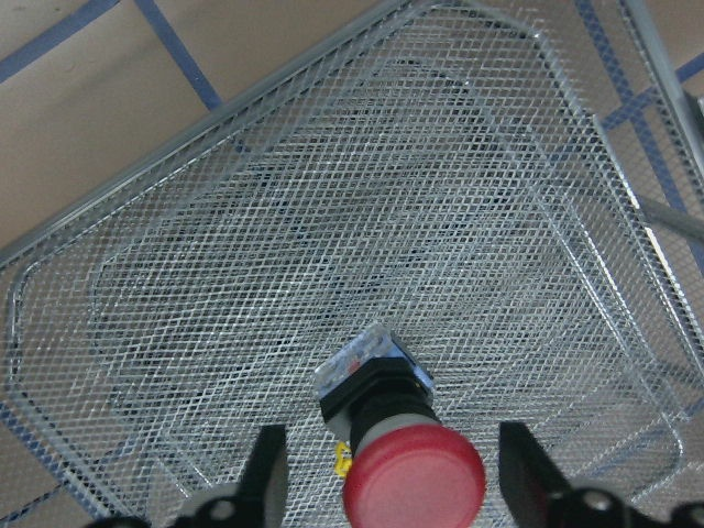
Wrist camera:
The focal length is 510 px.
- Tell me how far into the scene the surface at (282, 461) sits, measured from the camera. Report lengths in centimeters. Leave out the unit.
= 14.2
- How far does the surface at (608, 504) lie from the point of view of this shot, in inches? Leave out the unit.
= 4.1
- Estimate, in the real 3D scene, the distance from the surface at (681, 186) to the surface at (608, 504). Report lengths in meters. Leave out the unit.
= 0.334
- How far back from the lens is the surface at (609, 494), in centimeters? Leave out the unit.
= 10.9
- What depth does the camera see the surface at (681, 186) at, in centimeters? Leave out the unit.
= 36.4
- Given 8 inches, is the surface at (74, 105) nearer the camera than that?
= no
